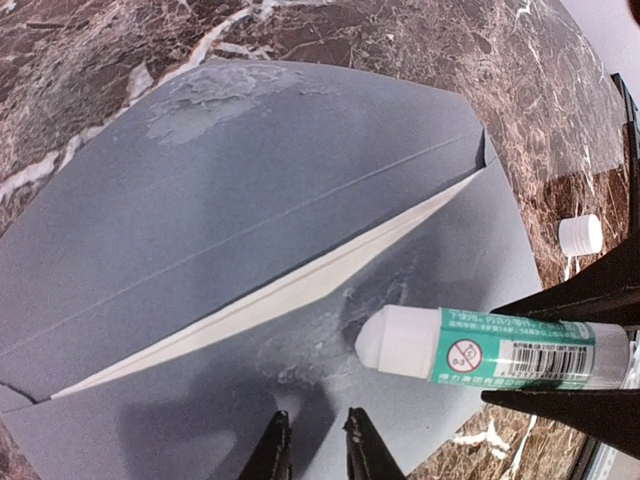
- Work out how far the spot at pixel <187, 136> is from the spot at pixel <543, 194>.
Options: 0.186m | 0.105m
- 0.186m
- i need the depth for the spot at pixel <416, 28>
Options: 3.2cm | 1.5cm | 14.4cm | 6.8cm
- 14.4cm
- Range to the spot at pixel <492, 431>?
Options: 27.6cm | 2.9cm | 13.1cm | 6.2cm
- 13.1cm
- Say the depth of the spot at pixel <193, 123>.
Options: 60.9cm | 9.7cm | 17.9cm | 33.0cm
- 9.7cm
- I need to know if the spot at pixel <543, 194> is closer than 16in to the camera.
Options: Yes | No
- Yes
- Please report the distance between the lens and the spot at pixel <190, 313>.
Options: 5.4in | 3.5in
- 3.5in
